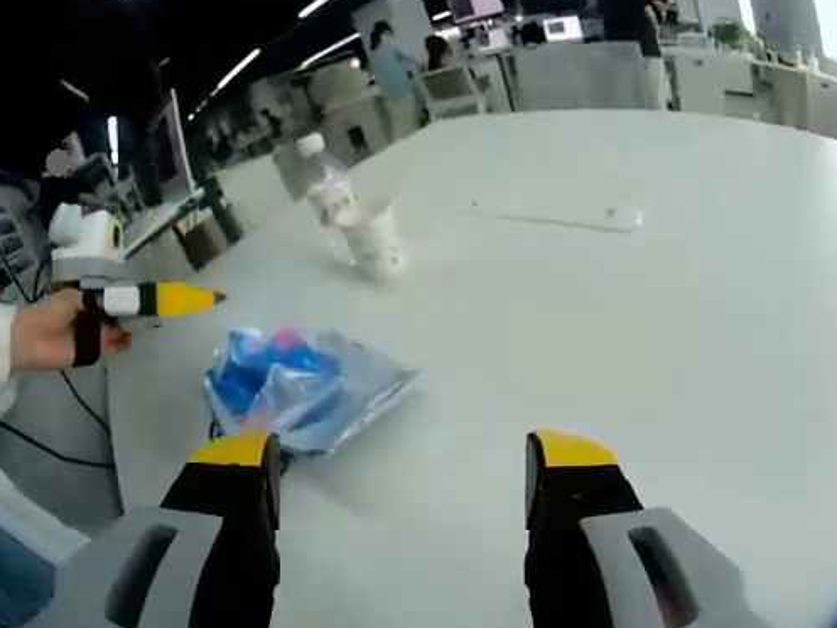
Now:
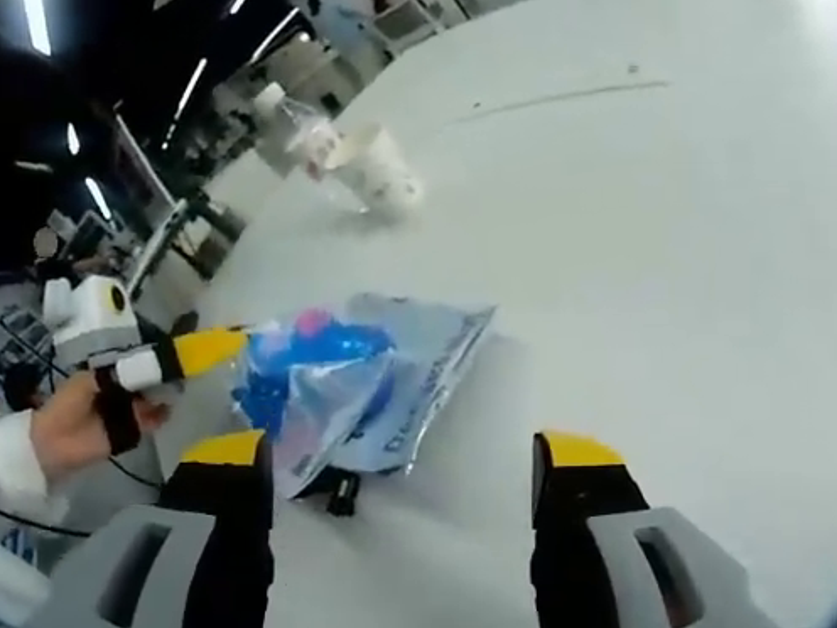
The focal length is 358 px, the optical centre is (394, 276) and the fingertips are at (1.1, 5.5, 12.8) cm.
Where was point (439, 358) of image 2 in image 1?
[373, 393]
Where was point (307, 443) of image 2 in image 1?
[265, 423]
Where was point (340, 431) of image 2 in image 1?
[289, 419]
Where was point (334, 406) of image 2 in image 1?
[291, 402]
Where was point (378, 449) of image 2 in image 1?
[312, 441]
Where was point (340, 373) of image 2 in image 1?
[303, 380]
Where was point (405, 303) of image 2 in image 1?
[362, 348]
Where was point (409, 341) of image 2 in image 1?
[355, 375]
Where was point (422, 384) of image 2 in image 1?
[356, 406]
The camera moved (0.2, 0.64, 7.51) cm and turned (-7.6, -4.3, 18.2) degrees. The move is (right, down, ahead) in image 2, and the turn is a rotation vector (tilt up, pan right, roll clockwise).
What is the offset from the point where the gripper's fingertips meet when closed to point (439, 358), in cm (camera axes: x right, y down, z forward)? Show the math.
Match in image 1: (373, 393)
Lens distortion: too large to triangulate
Estimated depth ≈ 17.8 cm
Right of the camera = (x - centre x) · depth / focal length = (439 - 394) · 17.8 / 358 = 2.2 cm
Down from the camera = (y - centre y) · depth / focal length = (358 - 276) · 17.8 / 358 = 4.1 cm
From the fingertips = (right, down, depth) - fingertips = (2.2, 4.1, 17.8) - (1.1, 5.5, 12.8) = (1.1, -1.4, 5.0) cm
Between the fingers? no
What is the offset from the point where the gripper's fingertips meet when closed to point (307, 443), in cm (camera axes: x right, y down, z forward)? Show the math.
Match in image 1: (265, 423)
Lens distortion: too large to triangulate
Estimated depth ≈ 15.7 cm
Right of the camera ≈ -4.2 cm
Down from the camera ≈ 8.1 cm
From the fingertips = (right, down, depth) - fingertips = (-4.2, 8.1, 15.7) - (1.1, 5.5, 12.8) = (-5.3, 2.6, 2.9) cm
Between the fingers? no
